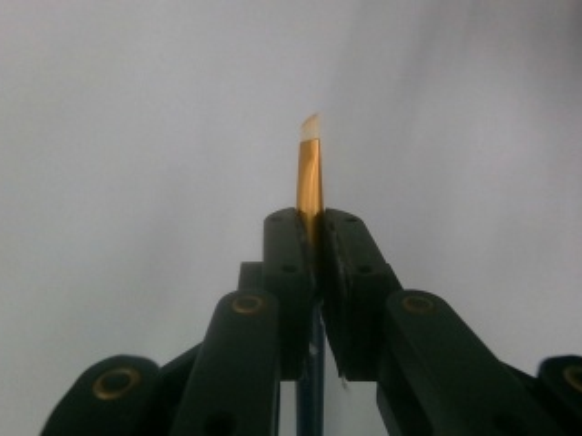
nearer of the thin brush at column 310, row 168 and the point at column 113, row 124 ... The thin brush at column 310, row 168
measured depth of the point at column 180, row 35 ... 18.9 cm
spatial distance the point at column 180, row 35 to the thin brush at column 310, row 168 ... 13.2 cm
the point at column 59, row 229–the point at column 330, row 144 distance ... 12.4 cm
range to the point at column 115, row 331 ... 14.9 cm
